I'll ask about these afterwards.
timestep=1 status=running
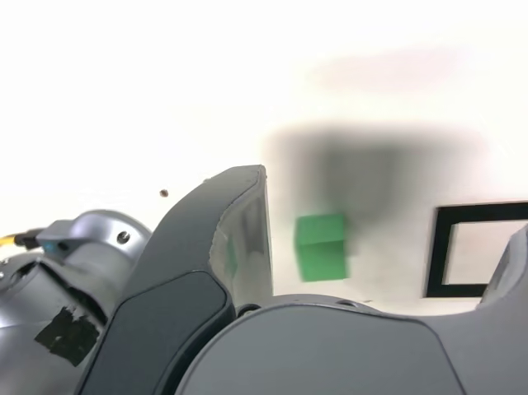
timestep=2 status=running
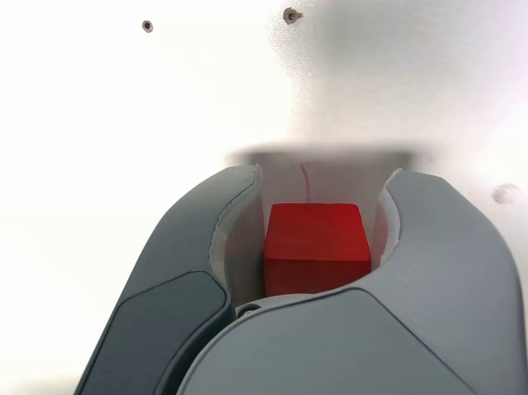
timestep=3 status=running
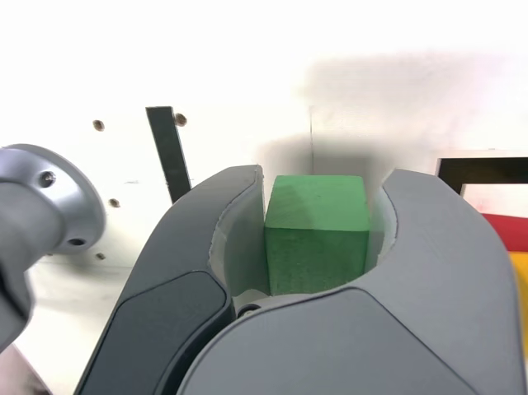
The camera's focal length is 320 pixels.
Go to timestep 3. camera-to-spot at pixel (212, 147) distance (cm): 22.4
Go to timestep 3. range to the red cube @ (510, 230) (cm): 20.0
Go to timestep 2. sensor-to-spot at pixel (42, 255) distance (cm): 19.6
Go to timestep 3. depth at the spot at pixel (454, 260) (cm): 6.5
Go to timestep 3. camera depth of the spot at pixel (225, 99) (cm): 20.5
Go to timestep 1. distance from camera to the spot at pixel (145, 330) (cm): 6.4
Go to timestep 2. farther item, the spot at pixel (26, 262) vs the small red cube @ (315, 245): spot at pixel (26, 262)
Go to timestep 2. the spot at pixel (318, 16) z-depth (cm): 12.5
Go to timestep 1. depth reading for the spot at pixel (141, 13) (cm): 21.9
